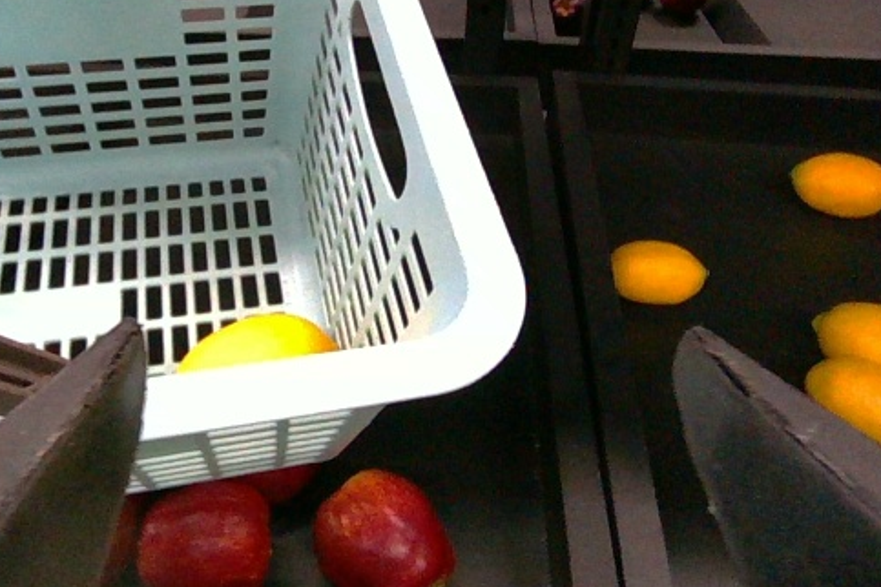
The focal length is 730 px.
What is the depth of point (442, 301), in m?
0.232
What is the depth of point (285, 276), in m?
0.424
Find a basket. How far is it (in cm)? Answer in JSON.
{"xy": [48, 143], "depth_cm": 44.4}
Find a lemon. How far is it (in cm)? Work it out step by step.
Location: (838, 183)
Endpoints: (837, 216), (849, 153)
Apparent span = √((849 − 837)² + (216 − 153)²) = 64 px
True span ≈ 6.7 cm
Distance = focal length × true span ÷ apparent span = 730 × 6.7 ÷ 64 = 76.4 cm
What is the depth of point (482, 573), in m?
0.459
